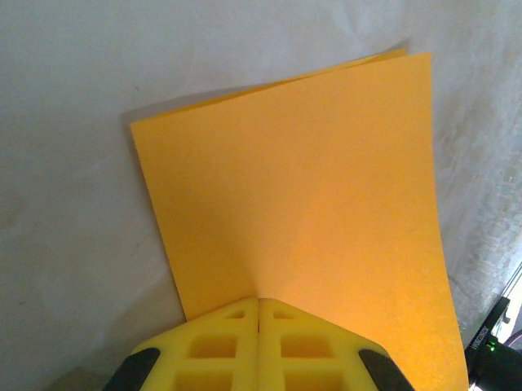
**Question:** Could you tell me the side and height adjustment to line the gripper up with the sheet at (x=310, y=187), in meters?
**Answer:** right 0.015 and up 0.034

**Question:** Quick check: fingertips to the sheet at (x=310, y=187), along the approach axis, how far, in meters? Leave out the unit.
**Answer:** 0.015

